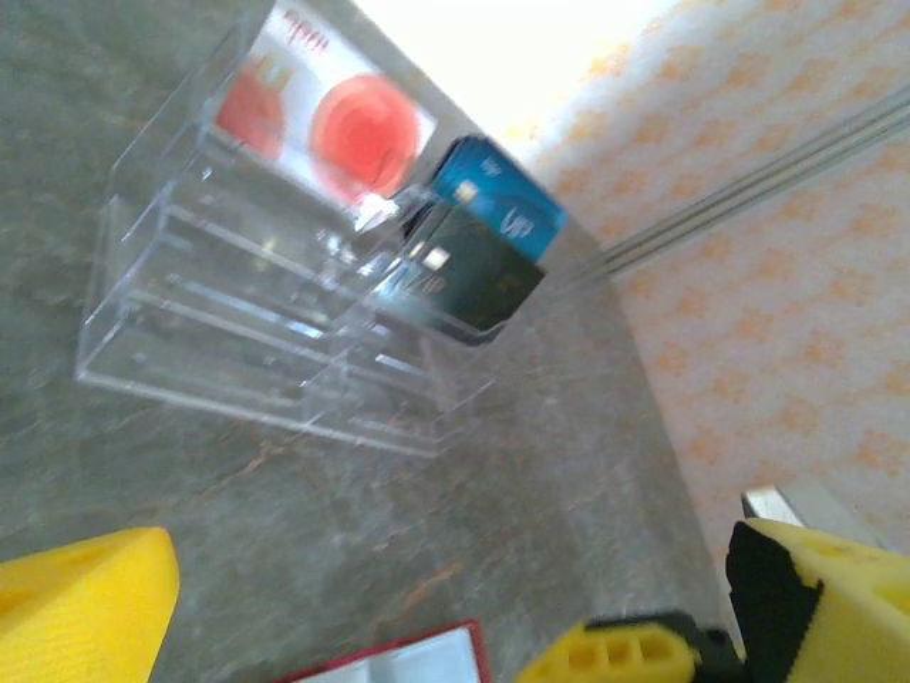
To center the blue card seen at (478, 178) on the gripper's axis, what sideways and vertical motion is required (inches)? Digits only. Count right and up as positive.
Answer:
0.4, 1.0
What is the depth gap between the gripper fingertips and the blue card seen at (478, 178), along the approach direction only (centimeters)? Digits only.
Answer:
21.3
